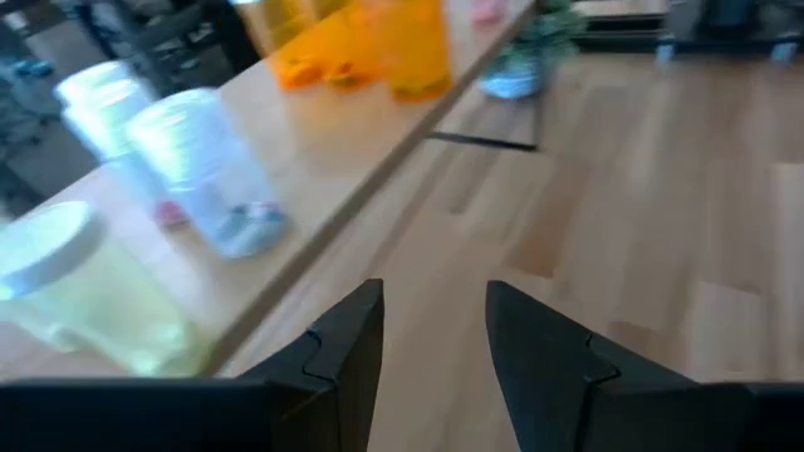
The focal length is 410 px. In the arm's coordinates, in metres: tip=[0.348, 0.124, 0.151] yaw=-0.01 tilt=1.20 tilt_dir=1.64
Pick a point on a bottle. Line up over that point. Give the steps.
Bottle: at (191, 145)
Going straight down, the gripper lands: below the picture
Gap right in the picture ~ -0.076 m
Gap up in the picture ~ 0.052 m
Picture right, in the arm's axes = (cos(yaw), sin(yaw)) = (cos(-0.01), sin(-0.01)) = (1.000, -0.010)
Picture up, in the arm's axes = (-sin(yaw), cos(yaw)) = (0.010, 1.000)
Move = gap right * picture right + gap up * picture up = -0.076 * (1.000, -0.010) + 0.052 * (0.010, 1.000) = (-0.075, 0.053) m
Goal = tip + move = (0.348, 0.124) + (-0.075, 0.053) = (0.273, 0.177) m
Length of the move = sqrt((-0.075)**2 + 0.053**2) = 0.092 m
Lined up already (within 0.02 m)? 0.092 >= 0.02, so no
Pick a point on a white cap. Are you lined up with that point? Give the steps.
White cap: at (52, 239)
Going straight down, the gripper lands: below the picture
Gap right in the picture ~ -0.099 m
Gap up in the picture ~ 0.010 m
Picture right, in the arm's axes = (cos(yaw), sin(yaw)) = (cos(-0.01), sin(-0.01)) = (1.000, -0.010)
Picture up, in the arm's axes = (-sin(yaw), cos(yaw)) = (0.010, 1.000)
Move = gap right * picture right + gap up * picture up = -0.099 * (1.000, -0.010) + 0.010 * (0.010, 1.000) = (-0.099, 0.011) m
Goal = tip + move = (0.348, 0.124) + (-0.099, 0.011) = (0.249, 0.135) m
Length of the move = sqrt((-0.099)**2 + 0.011**2) = 0.100 m
Lined up (within 0.02 m)? 0.100 >= 0.02, so no
